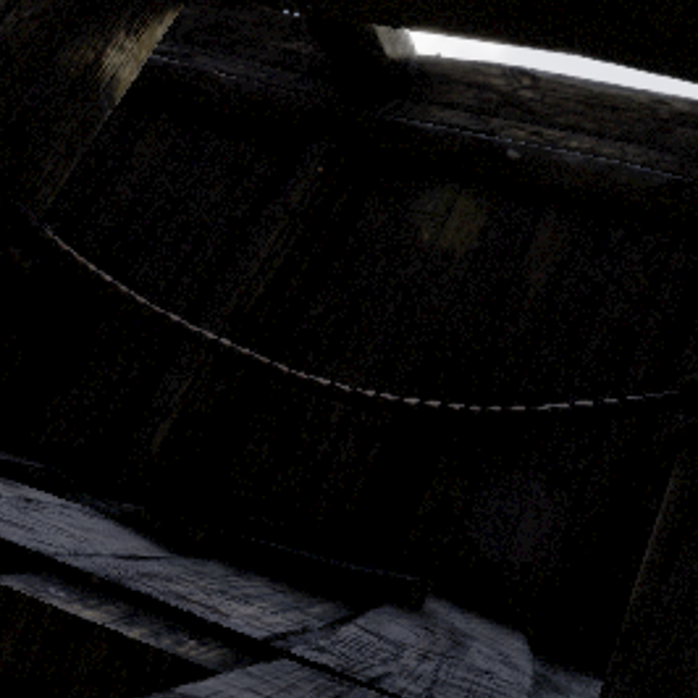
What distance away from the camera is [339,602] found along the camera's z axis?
2.59 meters

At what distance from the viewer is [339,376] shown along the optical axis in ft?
14.2

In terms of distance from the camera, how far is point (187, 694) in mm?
1204

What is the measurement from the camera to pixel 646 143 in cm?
443

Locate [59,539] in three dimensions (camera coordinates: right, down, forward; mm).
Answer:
(-664, 449, 2110)

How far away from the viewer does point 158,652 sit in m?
1.54

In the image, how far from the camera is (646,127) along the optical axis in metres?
4.48

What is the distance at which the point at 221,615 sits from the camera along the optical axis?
1.82 metres

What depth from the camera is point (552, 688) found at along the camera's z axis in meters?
2.53

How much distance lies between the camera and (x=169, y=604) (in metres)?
1.74
